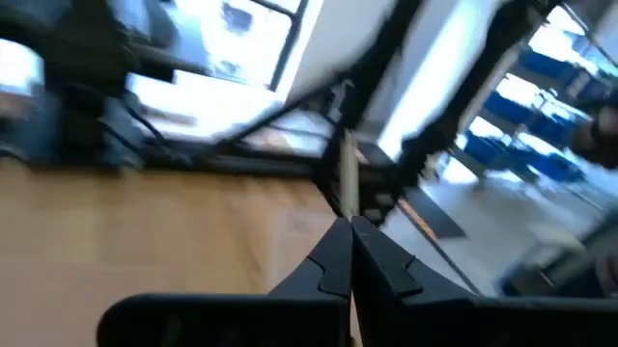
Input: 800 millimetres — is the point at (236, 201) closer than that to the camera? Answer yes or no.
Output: yes
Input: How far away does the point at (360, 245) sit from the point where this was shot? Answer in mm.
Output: 81 millimetres
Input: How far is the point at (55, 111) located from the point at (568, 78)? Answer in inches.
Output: 135.3 inches
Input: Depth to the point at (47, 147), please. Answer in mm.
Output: 344 millimetres
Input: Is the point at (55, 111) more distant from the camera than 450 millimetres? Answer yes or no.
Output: no
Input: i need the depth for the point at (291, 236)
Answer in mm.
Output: 421 millimetres
